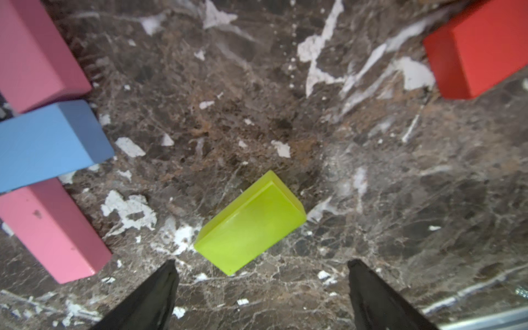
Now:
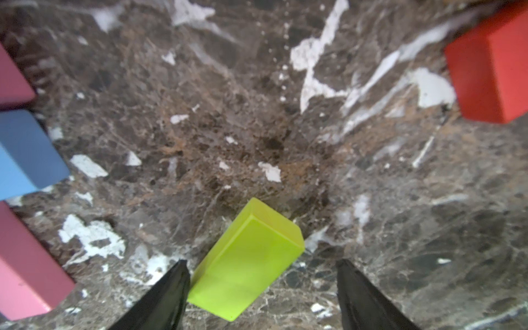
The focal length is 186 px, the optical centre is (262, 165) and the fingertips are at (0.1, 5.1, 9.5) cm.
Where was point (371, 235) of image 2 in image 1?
[369, 204]
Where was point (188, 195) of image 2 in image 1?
[212, 171]
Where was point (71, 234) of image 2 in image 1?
[111, 209]
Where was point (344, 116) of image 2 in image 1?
[342, 99]
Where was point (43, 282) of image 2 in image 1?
[89, 249]
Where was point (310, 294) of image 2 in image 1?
[317, 262]
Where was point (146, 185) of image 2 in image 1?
[177, 162]
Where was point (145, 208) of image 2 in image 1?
[175, 183]
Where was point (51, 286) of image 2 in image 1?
[93, 255]
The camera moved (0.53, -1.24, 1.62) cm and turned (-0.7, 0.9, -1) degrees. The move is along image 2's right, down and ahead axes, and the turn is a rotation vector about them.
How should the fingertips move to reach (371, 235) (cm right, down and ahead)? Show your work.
Match in image 1: (369, 204)
Lens distortion: small
With the camera's turn undone = (369, 204) rotated by (0.7, -0.9, 1) degrees = (364, 203)
Parallax in y = 203 - 235 = -32 px
Pixels from centre = 203 - 165 = 38 px
Depth = (focal length * move down - pixels from centre * move ahead) / parallax = (186 * (-1.24) - 38 * 1.62) / (-32) = (-230.64 - 61.56) / (-32) = -292.2 / (-32) = 9.1 cm
Right of the camera ~ 5.4 cm
Down from the camera ~ 3.2 cm
From the fingertips = (right, down, depth) - fingertips = (5.4, 3.2, 9.1) - (0.1, 5.1, 9.5) = (5.3, -1.9, -0.4) cm
Between the fingers? no
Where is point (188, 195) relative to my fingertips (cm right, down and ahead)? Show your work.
Match in image 1: (212, 171)
Lens distortion: small
With the camera's turn undone = (212, 171) rotated by (0.7, -0.9, 1) degrees = (209, 168)
Parallax in y = 168 - 195 = -27 px
Pixels from centre = 168 - 165 = 3 px
Depth = (focal length * move down - pixels from centre * move ahead) / parallax = (186 * (-1.24) - 3 * 1.62) / (-27) = (-230.64 - 4.86) / (-27) = -235.5 / (-27) = 8.7 cm
Right of the camera = (x - centre x) * depth / focal length = (188 - 262) * 8.7 / 186 = -3.5 cm
Down from the camera = (y - centre y) * depth / focal length = (195 - 165) * 8.7 / 186 = 1.4 cm
From the fingertips = (right, down, depth) - fingertips = (-3.5, 1.4, 8.7) - (0.1, 5.1, 9.5) = (-3.6, -3.7, -0.8) cm
Between the fingers? no
